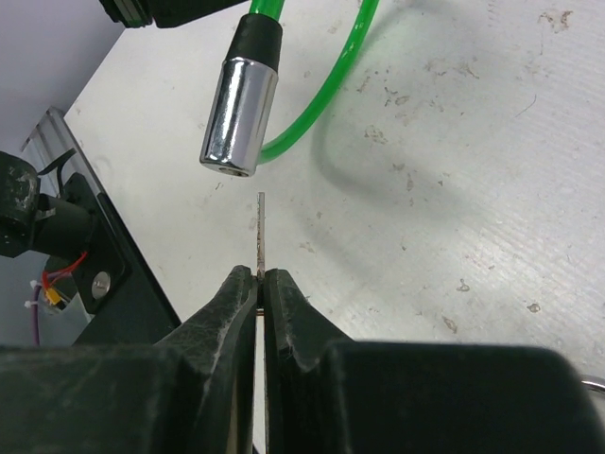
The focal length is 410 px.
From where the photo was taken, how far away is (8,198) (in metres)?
0.36

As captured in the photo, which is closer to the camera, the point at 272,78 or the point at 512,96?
the point at 272,78

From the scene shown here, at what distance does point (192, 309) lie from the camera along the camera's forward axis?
14.00 inches

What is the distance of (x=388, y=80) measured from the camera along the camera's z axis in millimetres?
327

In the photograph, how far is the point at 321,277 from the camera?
30.4cm

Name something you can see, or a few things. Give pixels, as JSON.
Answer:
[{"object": "key", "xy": [260, 227]}]

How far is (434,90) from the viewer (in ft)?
1.00

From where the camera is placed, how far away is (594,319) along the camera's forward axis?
221 millimetres

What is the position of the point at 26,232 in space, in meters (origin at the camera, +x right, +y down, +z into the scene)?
(-0.270, 0.005, 0.379)

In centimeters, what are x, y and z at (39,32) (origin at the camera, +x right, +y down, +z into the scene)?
(-37.9, -28.0, 55.5)

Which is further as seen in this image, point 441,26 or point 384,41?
point 384,41

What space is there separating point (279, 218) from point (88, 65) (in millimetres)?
494

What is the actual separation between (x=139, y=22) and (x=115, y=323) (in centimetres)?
30.8

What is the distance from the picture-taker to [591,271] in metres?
0.23

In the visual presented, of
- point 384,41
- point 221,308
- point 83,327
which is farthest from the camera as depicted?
point 83,327

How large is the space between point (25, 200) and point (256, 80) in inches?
13.24

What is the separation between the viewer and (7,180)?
35.9 cm

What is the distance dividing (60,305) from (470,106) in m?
0.46
